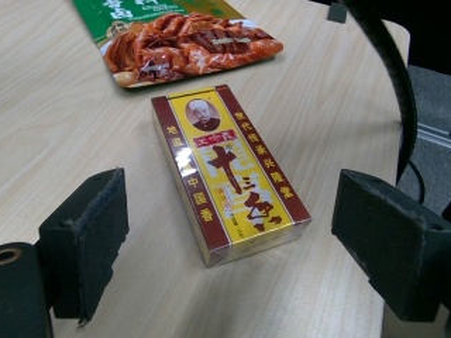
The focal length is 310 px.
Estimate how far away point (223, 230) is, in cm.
15.5
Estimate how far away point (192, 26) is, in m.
0.303
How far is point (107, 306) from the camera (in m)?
0.153
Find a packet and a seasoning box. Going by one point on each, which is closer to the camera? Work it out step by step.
Packet: pixel (168, 40), depth ~ 28.4 cm
Seasoning box: pixel (248, 214), depth ~ 16.1 cm
Compare the depths: 16.1 < 28.4
Closer to the camera: seasoning box
